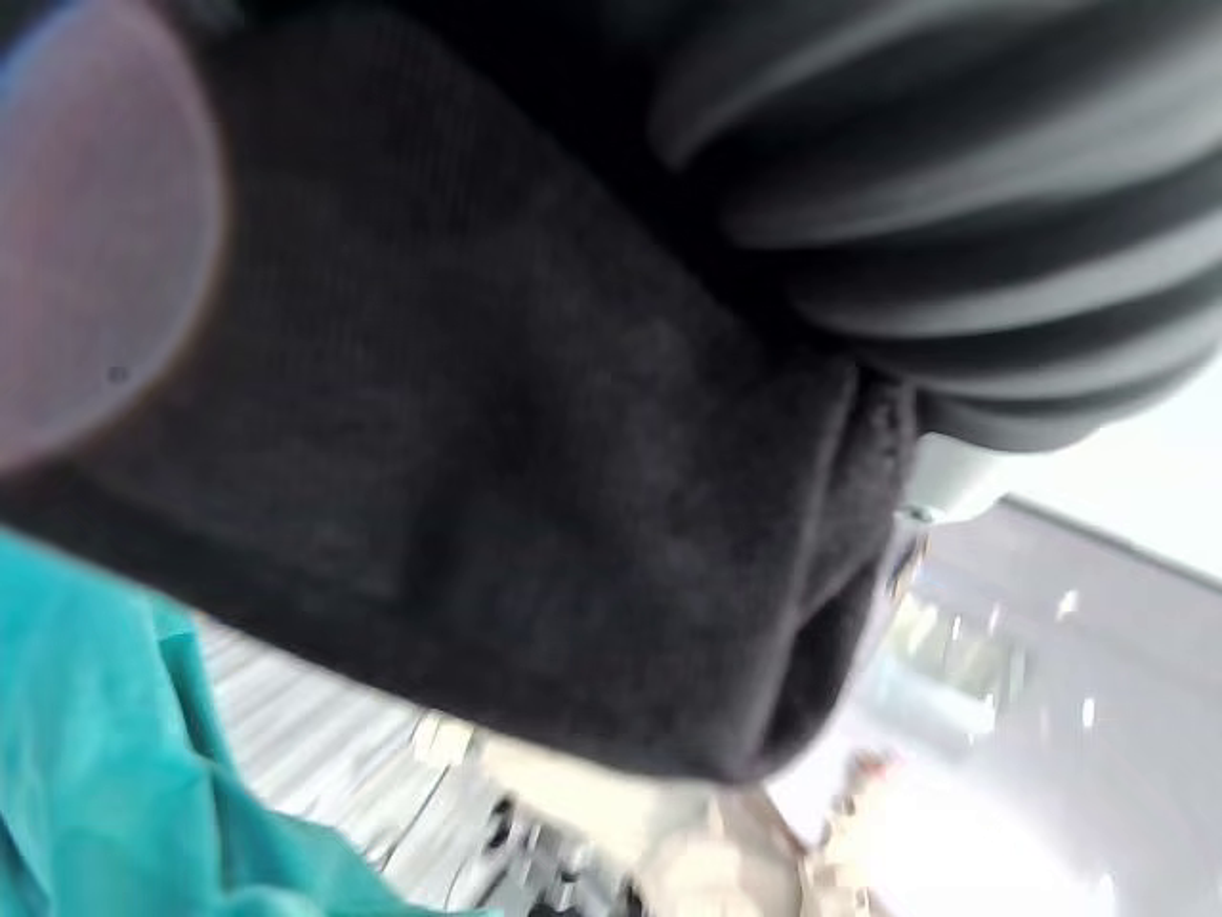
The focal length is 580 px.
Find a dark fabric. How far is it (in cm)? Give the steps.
Pixel: (464, 449)
Edge pixels: (221, 275), (875, 570)
Apparent span = sqrt((875 - 221)**2 + (570 - 275)**2) = 717 px
Real span ~ 8.8 cm
Distance = focal length * real span / apparent span = 580 * 8.8 / 717 = 7.1 cm
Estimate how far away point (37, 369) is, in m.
0.063
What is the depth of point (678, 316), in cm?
7.0
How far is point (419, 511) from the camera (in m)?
0.069
